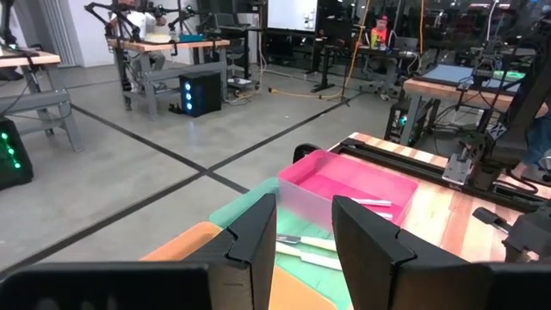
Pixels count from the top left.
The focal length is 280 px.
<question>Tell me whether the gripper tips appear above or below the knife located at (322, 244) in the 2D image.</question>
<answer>The gripper tips appear above the knife located at (322, 244) in the 2D image.</answer>
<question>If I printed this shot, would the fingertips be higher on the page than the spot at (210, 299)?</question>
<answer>Yes.</answer>
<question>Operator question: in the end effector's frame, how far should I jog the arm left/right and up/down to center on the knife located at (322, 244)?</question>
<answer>Move 6.7 centimetres right and 25.9 centimetres down.</answer>
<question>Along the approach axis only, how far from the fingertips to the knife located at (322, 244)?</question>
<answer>Looks like 31.8 centimetres.</answer>
